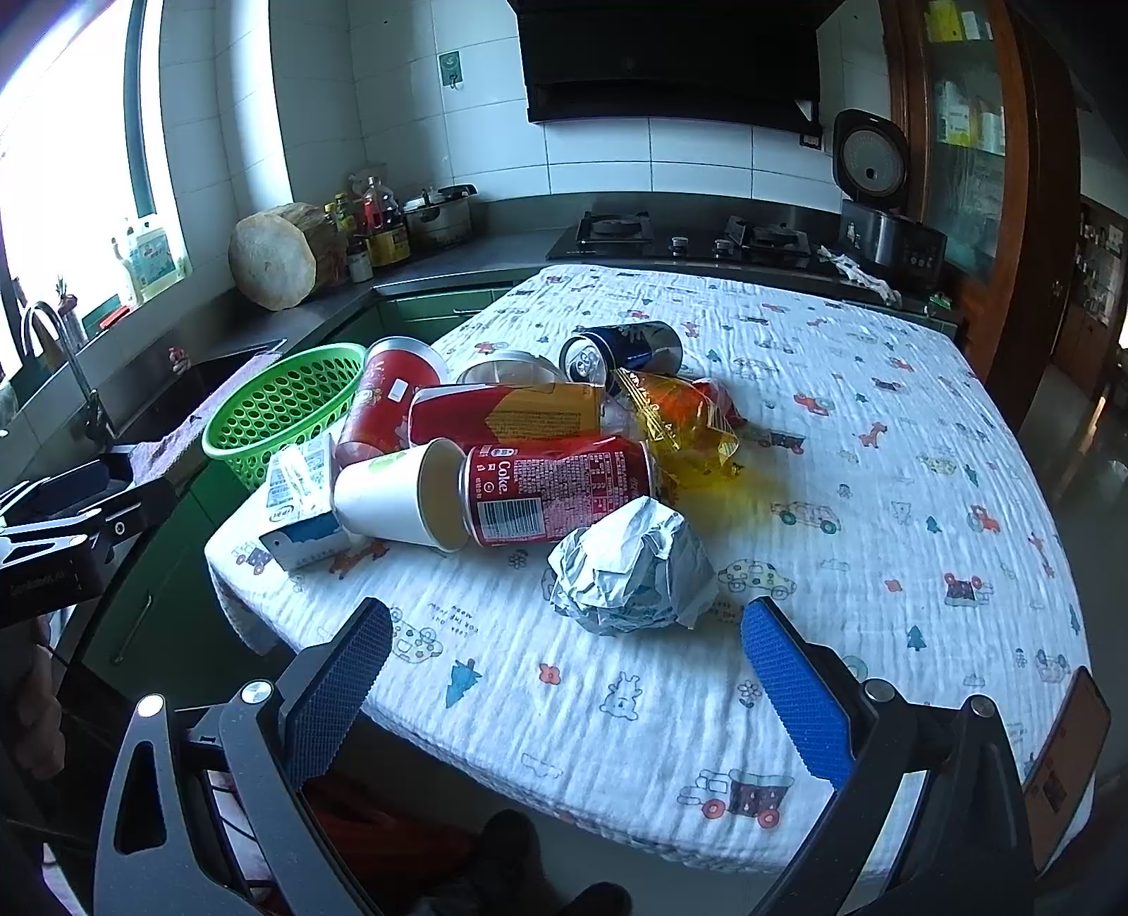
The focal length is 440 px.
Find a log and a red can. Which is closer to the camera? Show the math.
Log: pixel (283, 252), depth: about 83.9 cm
Red can: pixel (526, 491), depth: about 24.4 cm
Compare the depths: 24.4 < 83.9
Closer: red can
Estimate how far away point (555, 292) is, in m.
0.68
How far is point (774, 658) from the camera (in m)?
0.09
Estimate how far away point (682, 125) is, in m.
0.97
